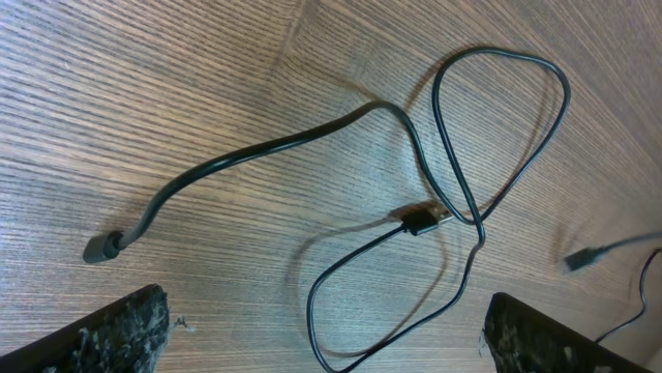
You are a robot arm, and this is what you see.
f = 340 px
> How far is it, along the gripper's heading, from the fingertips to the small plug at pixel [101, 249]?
1.6in
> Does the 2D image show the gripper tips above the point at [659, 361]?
yes
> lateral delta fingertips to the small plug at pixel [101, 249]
3.7in left
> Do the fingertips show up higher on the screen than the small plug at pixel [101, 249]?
no
